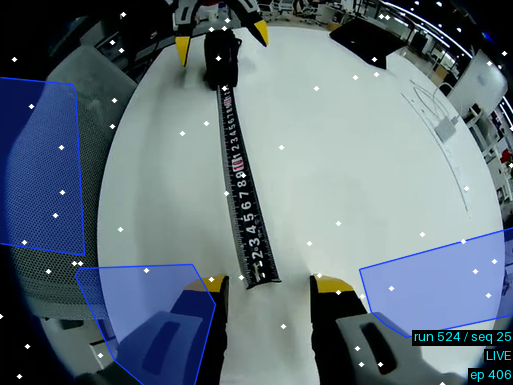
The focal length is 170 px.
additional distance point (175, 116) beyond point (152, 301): 84 mm
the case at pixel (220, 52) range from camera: 165 mm
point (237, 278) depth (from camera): 127 mm
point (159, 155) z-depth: 176 mm
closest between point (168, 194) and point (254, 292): point (254, 292)
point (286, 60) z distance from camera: 257 mm
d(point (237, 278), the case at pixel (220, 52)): 255 mm
